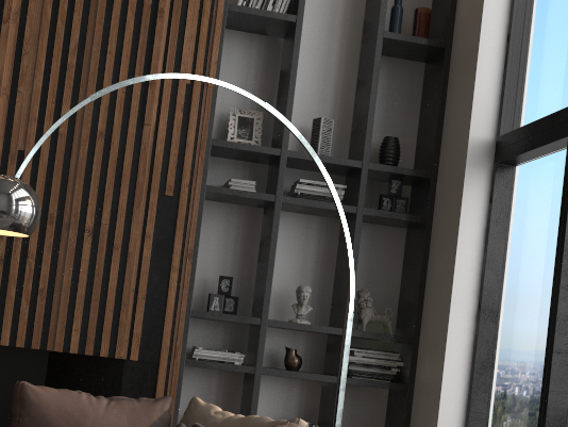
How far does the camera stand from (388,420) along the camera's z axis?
19.3 ft

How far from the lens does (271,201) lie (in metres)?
5.63

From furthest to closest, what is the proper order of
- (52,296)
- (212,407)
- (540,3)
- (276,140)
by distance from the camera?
1. (276,140)
2. (540,3)
3. (52,296)
4. (212,407)

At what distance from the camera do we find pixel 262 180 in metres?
5.96

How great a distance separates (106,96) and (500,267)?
2437 millimetres

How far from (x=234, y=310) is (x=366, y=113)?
145 cm

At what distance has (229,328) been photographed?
580 centimetres

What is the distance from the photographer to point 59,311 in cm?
510

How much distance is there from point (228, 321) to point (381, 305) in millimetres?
1114

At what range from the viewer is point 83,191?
17.1 feet

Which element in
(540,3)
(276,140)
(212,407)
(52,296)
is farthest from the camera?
(276,140)

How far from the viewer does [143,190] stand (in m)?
5.28

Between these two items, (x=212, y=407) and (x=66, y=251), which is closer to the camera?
(x=212, y=407)

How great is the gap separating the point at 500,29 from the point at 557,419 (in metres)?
2.33

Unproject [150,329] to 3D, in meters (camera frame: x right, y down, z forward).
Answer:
(-0.76, 0.66, 5.22)

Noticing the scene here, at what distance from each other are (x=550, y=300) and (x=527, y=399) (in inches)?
20.9

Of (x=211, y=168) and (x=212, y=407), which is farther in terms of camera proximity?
(x=211, y=168)

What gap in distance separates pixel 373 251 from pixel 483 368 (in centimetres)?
114

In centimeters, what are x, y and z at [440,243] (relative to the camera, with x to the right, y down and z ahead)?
(93, 18, 563)

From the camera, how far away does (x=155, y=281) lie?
5.26 m

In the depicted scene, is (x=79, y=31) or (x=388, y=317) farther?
(x=388, y=317)

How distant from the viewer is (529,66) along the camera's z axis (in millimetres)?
5492

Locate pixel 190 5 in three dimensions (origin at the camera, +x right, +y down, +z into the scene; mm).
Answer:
(-539, -1185, 5464)
